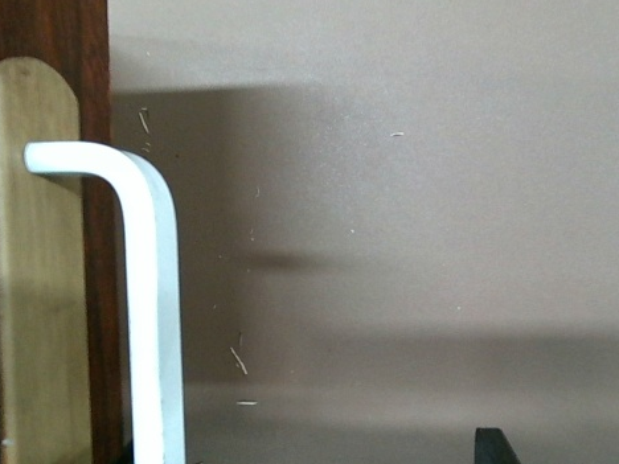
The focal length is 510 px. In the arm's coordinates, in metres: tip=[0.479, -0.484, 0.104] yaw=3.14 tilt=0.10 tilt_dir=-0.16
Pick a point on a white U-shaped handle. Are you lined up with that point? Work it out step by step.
White U-shaped handle: pixel (143, 191)
Going straight down, the gripper lands at: (359, 346)
Offset right in the picture: about -0.034 m
Offset up in the picture: about 0.079 m
Picture right, in the arm's axes = (cos(yaw), sin(yaw)) = (cos(3.14), sin(3.14)) = (-1.000, 0.002)
Picture up, in the arm's axes = (-sin(yaw), cos(yaw)) = (-0.002, -1.000)
Move = offset right * picture right + offset up * picture up = -0.034 * (-1.000, 0.002) + 0.079 * (-0.002, -1.000) = (0.034, -0.079) m
New position = tip + move = (0.479, -0.484) + (0.034, -0.079) = (0.513, -0.563) m
Distance to move = sqrt(0.034^2 + (-0.079)^2) = 0.086 m
Lined up (within 0.02 m)? 0.086 >= 0.02, so no
